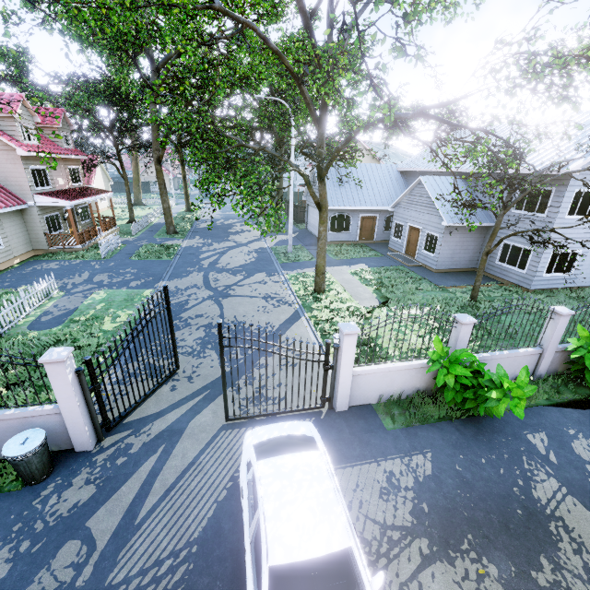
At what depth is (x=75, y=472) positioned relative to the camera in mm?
6262

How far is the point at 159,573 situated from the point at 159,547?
39cm

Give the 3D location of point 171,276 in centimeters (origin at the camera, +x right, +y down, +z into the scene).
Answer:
(-739, -113, 1758)

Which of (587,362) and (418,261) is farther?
(418,261)

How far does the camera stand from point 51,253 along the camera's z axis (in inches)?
791

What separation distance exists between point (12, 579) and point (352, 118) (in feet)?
40.1

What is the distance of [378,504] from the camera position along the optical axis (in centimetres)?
584

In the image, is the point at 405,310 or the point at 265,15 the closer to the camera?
the point at 405,310

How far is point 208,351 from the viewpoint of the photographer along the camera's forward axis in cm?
1049

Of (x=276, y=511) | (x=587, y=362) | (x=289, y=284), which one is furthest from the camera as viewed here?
(x=289, y=284)

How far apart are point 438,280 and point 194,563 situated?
16.9m

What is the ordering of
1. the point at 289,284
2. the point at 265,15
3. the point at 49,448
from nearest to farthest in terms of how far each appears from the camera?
the point at 49,448
the point at 289,284
the point at 265,15

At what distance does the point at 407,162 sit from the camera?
26141 millimetres

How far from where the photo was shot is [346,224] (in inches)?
981

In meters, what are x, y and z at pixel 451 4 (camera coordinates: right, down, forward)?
(4.54, -8.44, 8.56)

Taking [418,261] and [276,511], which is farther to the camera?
[418,261]

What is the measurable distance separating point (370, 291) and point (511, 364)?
7.72 meters

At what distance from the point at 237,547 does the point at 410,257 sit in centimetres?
1987

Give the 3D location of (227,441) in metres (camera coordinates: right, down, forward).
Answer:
(-1.63, 3.51, 7.09)

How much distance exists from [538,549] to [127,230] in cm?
3216

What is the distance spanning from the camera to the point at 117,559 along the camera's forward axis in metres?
4.91

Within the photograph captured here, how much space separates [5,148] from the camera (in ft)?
57.2

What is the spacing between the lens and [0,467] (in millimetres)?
6332
